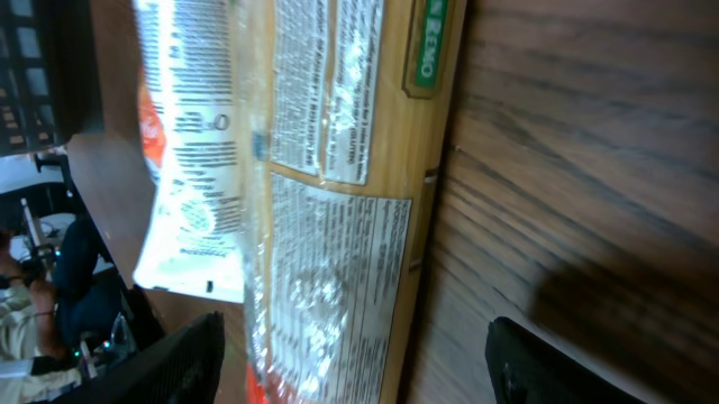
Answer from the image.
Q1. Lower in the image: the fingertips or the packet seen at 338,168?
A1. The fingertips

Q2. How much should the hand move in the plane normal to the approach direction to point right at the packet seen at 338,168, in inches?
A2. left: 0.2, up: 1.5

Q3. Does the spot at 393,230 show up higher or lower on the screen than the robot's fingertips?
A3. Higher

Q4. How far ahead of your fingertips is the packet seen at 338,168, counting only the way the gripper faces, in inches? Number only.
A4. 0.9

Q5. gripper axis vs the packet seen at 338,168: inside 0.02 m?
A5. Nope

